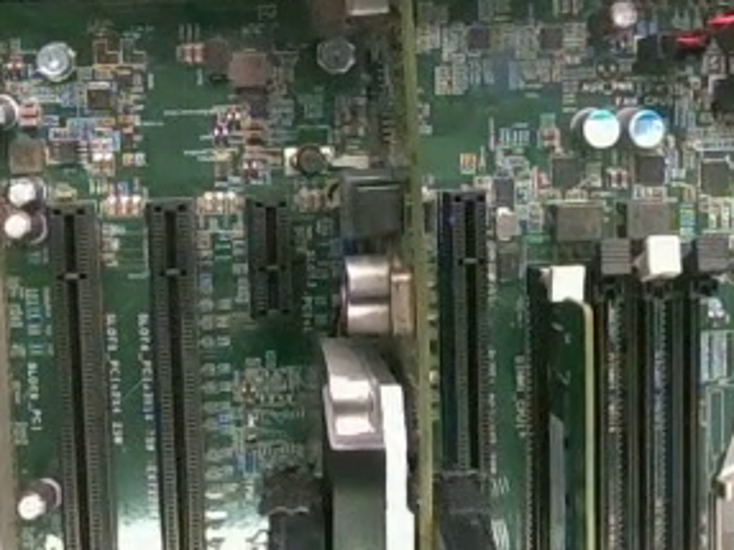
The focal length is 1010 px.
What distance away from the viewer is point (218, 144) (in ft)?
0.695

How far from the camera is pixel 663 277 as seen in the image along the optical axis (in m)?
0.209

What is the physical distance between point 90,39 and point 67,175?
0.029 meters

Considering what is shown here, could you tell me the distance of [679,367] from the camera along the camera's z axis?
0.732ft

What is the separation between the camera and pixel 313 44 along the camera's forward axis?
21.1 centimetres

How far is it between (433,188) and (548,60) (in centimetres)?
3.7

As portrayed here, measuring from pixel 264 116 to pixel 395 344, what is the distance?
0.243 ft

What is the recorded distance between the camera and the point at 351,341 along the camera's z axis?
0.548 feet

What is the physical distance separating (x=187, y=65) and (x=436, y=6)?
0.054m

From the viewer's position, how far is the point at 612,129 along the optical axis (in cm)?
21.3

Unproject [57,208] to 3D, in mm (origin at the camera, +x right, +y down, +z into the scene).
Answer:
(-63, -14, 204)

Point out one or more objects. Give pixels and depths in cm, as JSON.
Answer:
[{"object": "motherboard", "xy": [722, 213], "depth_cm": 22.5}]

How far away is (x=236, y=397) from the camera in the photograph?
0.219 metres

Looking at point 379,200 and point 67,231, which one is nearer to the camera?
point 379,200

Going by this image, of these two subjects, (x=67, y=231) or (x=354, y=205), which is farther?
(x=67, y=231)

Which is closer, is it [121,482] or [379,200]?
[379,200]

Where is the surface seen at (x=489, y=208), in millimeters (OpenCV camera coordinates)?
(26, -15, 219)

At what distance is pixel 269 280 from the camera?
21.3 centimetres
